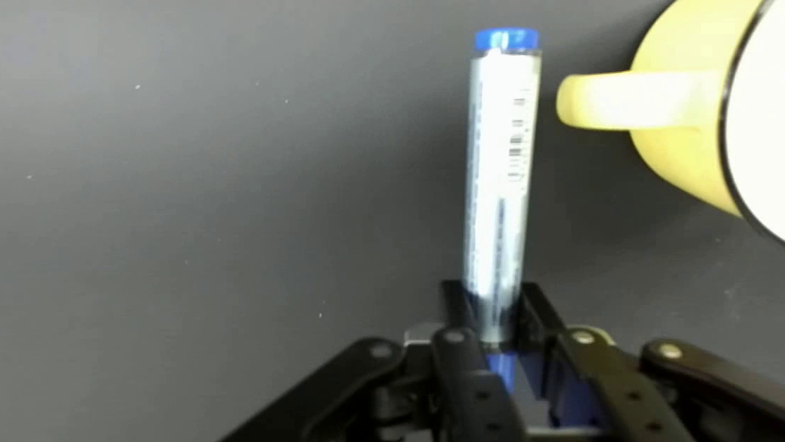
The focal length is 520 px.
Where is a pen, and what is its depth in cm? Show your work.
Location: (503, 156)
Edge pixels: (465, 206), (527, 210)
Apparent span = √((527 − 465)² + (210 − 206)²) = 62 px
Real span ≈ 1.8 cm
Distance from the camera = focal length × real span ÷ apparent span = 520 × 1.8 ÷ 62 = 15.1 cm
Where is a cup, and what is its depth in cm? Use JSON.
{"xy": [682, 42], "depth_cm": 16.2}
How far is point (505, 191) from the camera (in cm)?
14.5
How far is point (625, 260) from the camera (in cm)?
24.2
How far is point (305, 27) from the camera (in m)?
0.21
